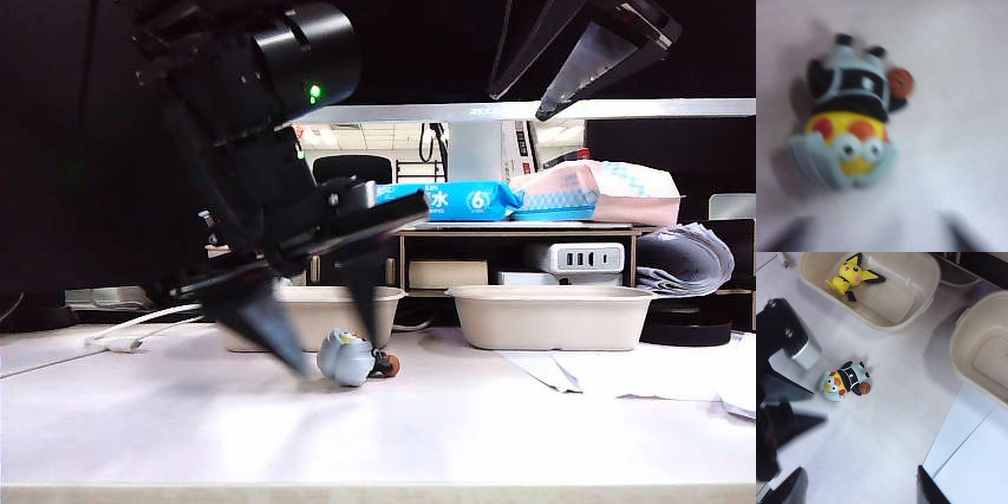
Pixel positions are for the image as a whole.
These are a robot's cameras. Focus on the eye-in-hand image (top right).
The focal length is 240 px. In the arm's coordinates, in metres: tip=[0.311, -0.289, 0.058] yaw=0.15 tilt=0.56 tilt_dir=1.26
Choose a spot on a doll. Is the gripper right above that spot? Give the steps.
Doll: pixel (851, 131)
Going straight down, the gripper lands at: (867, 200)
Error right in the picture ≈ -0.012 m
Error up in the picture ≈ 0.036 m
Picture right, in the arm's axes = (cos(yaw), sin(yaw)) = (cos(0.15), sin(0.15)) = (0.989, 0.149)
Picture up, in the arm's axes = (-sin(yaw), cos(yaw)) = (-0.149, 0.989)
Move = error right × picture right + error up × picture up = -0.012 × (0.989, 0.149) + 0.036 × (-0.149, 0.989) = (-0.017, 0.034) m
New position = tip + move = (0.311, -0.289) + (-0.017, 0.034) = (0.294, -0.255) m
Length of the move = √((-0.017)² + 0.034²) = 0.038 m
Lined up (within 0.02 m)? 0.038 ≥ 0.02, so no
